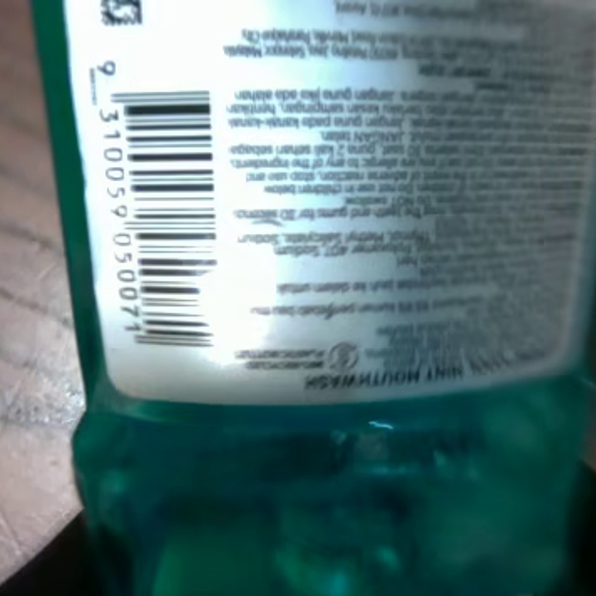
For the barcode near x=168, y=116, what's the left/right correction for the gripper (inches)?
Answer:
0.6 in left.
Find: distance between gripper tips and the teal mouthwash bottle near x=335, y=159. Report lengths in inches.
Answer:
2.5 in.
